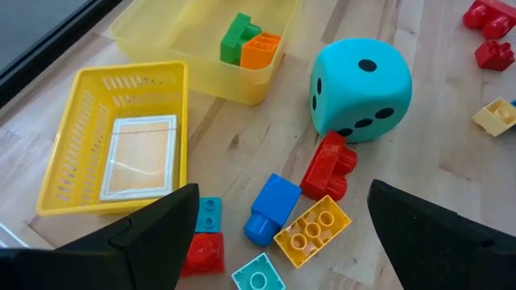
If the camera panned right, would the teal die at (360, 89)'s distance from the centre of the view grow?
no

Where should a highlight box go to cover the teal die at (360, 89), right or left?
right

If the image were displayed upside down on a monitor, which of the red brick at (330, 166) or the orange brick at (262, 47) would a viewer see further down the screen?
the orange brick

If you index the photo as a matrix with rows counted from the top, does the orange brick at (262, 47) sit in a later row than the blue brick at (270, 206)?
no

Suppose the image were accidentally flipped horizontally. Would the green brick at (236, 36) then show up to the right or left of the red brick at (330, 166)?
right

